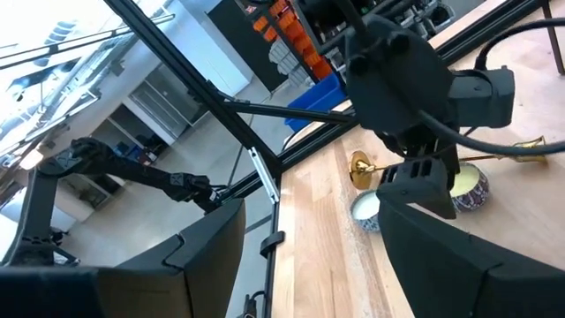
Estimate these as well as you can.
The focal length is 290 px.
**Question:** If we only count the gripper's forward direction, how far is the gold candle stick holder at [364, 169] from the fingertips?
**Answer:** about 0.335 m

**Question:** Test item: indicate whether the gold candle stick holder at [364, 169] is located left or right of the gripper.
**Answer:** right

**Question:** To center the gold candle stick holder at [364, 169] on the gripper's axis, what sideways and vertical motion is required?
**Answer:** 0.119 m to the right / 0.120 m down

